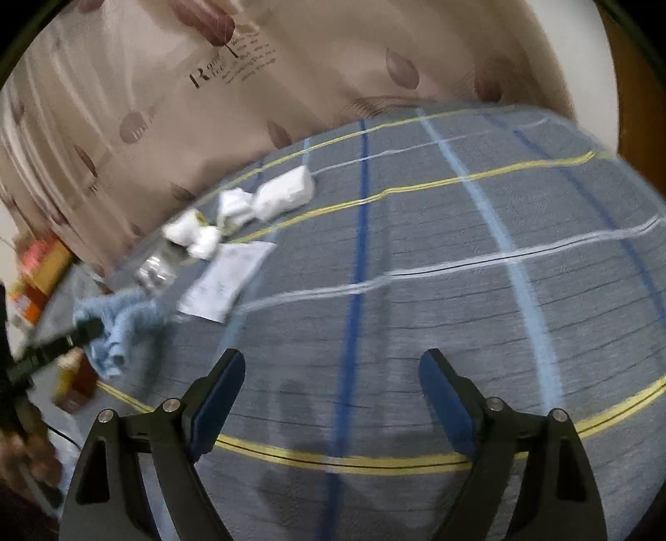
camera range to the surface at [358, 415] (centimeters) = 11.1
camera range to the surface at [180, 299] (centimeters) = 27.5
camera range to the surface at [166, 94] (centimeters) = 34.0
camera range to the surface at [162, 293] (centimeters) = 31.7
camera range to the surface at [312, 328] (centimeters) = 16.0
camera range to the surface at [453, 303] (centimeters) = 13.0
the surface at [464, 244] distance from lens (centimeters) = 15.4
